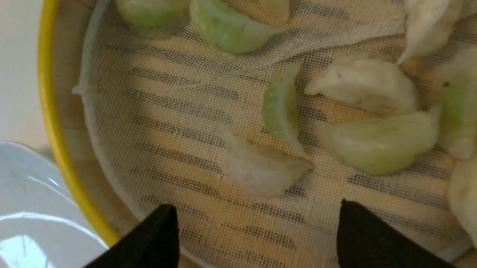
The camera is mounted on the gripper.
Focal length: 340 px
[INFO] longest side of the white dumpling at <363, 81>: 4.7 cm
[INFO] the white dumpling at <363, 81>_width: 3.2 cm
